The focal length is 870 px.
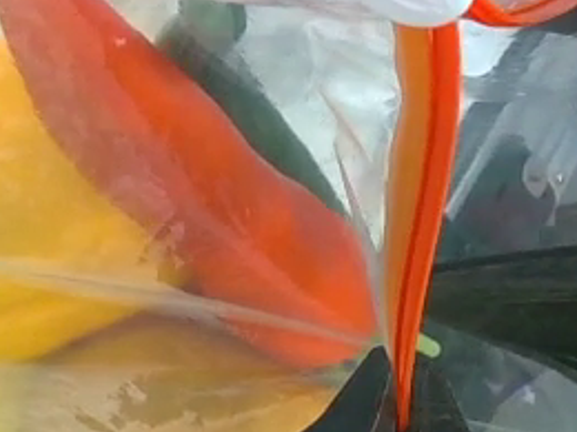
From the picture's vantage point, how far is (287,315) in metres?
0.205

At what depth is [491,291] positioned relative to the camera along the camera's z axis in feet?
0.442

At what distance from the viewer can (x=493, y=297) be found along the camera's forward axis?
0.443ft

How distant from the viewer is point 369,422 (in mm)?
106

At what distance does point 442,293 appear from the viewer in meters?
0.141

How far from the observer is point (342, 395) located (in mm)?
120

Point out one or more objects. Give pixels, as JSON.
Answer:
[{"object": "orange-red zipper strip", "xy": [422, 173]}]

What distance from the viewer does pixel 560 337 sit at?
14.0cm

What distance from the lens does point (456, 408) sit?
4.42 inches
